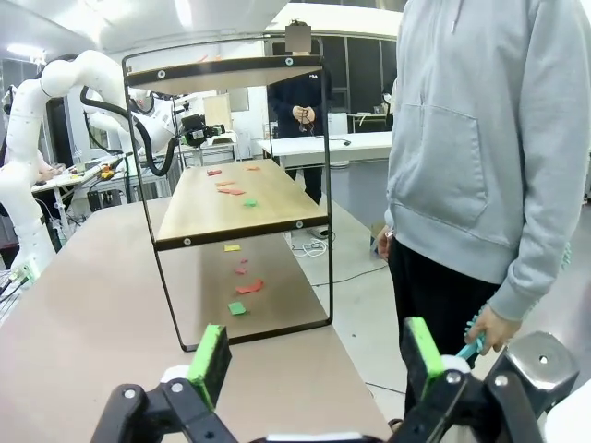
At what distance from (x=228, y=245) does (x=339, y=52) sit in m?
5.25

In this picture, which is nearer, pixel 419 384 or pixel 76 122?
pixel 419 384

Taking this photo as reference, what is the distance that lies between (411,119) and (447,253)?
0.26m

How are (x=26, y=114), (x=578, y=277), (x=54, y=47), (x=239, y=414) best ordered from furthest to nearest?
(x=54, y=47)
(x=578, y=277)
(x=26, y=114)
(x=239, y=414)

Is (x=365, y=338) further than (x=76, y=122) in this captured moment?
No

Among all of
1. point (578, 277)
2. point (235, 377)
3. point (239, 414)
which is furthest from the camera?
point (578, 277)

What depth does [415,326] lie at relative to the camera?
0.404 feet

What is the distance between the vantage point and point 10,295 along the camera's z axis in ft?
2.47

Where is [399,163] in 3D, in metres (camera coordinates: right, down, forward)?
(0.213, -0.132, 0.642)

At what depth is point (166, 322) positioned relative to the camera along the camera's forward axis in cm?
46.9

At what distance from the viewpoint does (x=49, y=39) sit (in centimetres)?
336.2

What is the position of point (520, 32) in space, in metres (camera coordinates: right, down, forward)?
(0.322, -0.279, 0.334)

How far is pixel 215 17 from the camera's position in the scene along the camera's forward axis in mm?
4176

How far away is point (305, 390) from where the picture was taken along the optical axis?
340 mm

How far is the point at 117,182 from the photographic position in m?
2.15

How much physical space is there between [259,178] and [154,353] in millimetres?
334

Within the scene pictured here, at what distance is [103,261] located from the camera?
2.196 feet

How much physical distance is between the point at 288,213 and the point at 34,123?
0.87 m

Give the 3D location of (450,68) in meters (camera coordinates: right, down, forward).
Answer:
(0.251, -0.258, 0.452)

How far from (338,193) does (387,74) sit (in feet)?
10.78

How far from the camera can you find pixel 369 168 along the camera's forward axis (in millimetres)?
3001

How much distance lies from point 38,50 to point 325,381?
6032 mm

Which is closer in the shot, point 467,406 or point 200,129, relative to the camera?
point 467,406
